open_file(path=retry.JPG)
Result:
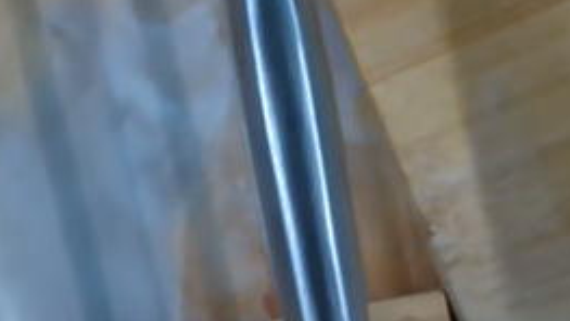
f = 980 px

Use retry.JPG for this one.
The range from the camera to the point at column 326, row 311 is 21.4 cm.
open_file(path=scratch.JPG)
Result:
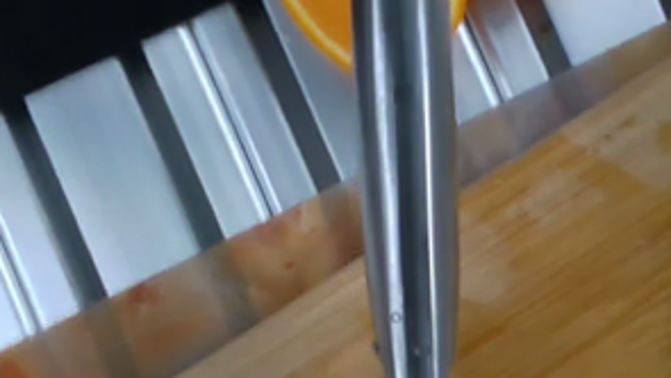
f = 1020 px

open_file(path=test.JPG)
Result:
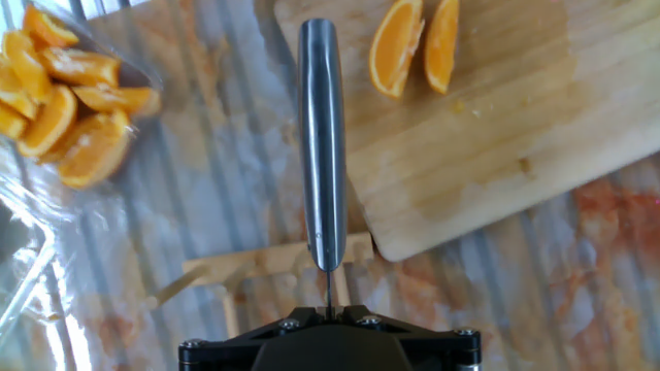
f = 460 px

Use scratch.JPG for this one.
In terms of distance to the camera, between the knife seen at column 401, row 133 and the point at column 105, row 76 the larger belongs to the point at column 105, row 76.
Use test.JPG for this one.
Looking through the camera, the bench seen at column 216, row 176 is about 39.8 cm away.
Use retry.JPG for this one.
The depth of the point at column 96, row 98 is 32.6 cm.
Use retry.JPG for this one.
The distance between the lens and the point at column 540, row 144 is 28.0 cm.
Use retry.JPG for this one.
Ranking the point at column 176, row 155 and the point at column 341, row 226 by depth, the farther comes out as the point at column 176, row 155.
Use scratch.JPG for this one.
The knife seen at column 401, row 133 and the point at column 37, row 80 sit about 20.3 cm from each other.
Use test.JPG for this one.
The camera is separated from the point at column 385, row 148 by 37.7 cm.
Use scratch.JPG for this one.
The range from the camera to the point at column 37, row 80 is 33.1 cm.
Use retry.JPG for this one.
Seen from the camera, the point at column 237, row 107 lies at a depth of 31.6 cm.
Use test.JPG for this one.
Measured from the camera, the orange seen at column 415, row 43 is 35.2 cm away.
